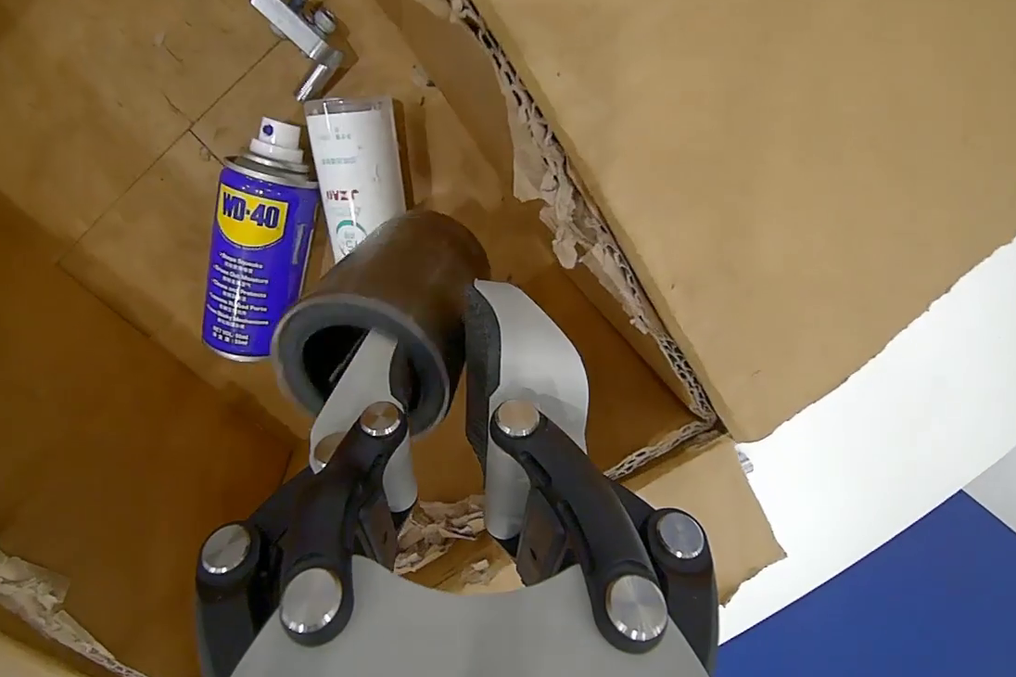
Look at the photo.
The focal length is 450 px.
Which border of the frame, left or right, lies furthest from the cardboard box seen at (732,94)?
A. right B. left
B. left
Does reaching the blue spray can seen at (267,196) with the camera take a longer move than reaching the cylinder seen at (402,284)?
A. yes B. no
A. yes
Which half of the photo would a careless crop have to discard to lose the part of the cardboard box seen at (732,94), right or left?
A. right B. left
A. right
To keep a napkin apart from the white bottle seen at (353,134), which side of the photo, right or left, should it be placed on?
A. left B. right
B. right
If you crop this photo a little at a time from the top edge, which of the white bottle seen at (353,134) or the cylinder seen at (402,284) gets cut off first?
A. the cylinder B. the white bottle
B. the white bottle
